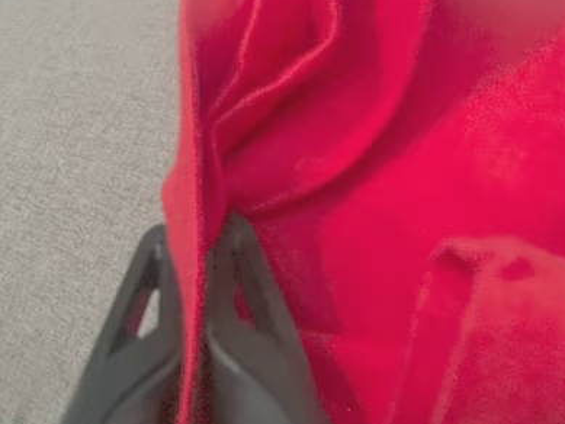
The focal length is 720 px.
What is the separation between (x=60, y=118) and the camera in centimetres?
29.6

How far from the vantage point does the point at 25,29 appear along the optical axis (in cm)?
37.4

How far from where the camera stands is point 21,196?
0.929 feet

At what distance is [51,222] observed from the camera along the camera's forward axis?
0.859 ft

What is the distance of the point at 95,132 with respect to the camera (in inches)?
10.84

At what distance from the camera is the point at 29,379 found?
22.8cm

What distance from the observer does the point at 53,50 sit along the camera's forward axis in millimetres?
337
